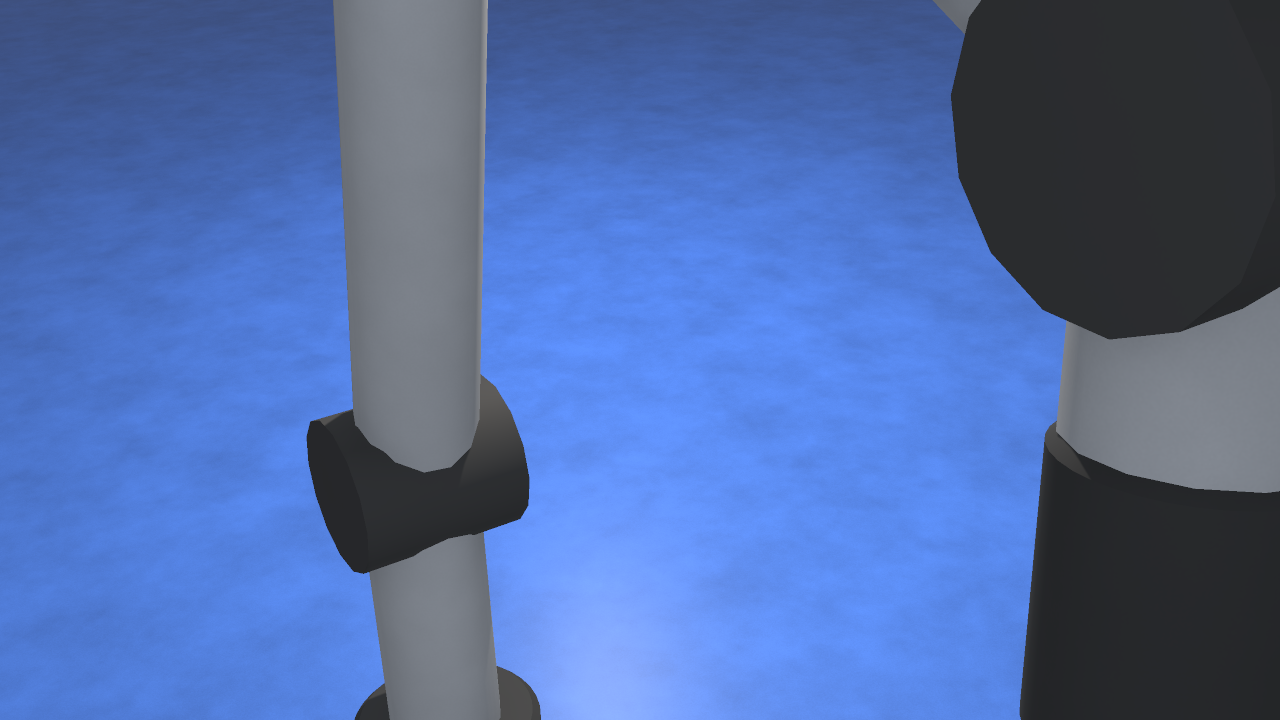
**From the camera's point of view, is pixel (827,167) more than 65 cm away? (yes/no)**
Yes.

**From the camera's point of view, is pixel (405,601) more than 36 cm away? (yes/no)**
Yes.

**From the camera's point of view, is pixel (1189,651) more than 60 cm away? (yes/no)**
No.

